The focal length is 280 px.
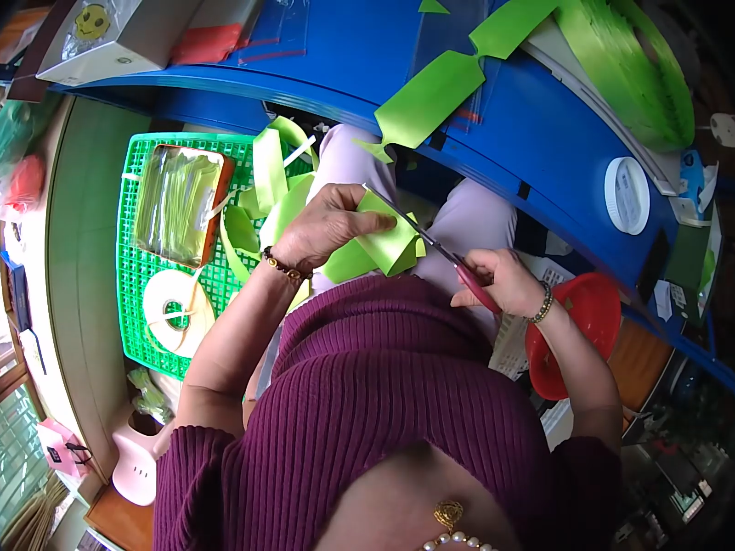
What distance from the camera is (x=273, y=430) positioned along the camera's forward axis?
0.157m

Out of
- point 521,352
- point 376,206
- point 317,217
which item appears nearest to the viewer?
point 317,217

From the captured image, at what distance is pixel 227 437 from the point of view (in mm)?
176

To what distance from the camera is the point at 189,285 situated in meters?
0.553

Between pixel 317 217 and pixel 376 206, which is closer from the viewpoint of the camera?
pixel 317 217

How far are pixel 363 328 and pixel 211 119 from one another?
0.846 meters

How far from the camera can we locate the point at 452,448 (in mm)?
159

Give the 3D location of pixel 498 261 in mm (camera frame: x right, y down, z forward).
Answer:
(146, -16, 292)

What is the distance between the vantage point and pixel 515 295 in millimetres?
274

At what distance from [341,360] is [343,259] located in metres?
0.224

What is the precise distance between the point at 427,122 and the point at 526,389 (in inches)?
28.52

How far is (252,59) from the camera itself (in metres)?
0.259

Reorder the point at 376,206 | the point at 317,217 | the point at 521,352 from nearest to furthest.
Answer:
1. the point at 317,217
2. the point at 376,206
3. the point at 521,352

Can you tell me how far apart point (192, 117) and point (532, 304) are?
1.033 meters

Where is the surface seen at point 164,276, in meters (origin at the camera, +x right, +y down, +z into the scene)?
(-0.481, -0.003, 0.548)

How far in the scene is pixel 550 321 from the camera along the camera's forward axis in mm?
266

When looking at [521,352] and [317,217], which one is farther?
[521,352]

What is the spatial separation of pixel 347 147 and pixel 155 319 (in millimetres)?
622

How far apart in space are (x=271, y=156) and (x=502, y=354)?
2.312 ft

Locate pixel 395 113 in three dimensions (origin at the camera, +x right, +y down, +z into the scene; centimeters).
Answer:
(3.5, -18.7, 28.8)

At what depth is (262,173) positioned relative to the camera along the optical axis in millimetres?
505

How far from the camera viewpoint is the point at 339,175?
0.402m

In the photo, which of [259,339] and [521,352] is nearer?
[259,339]
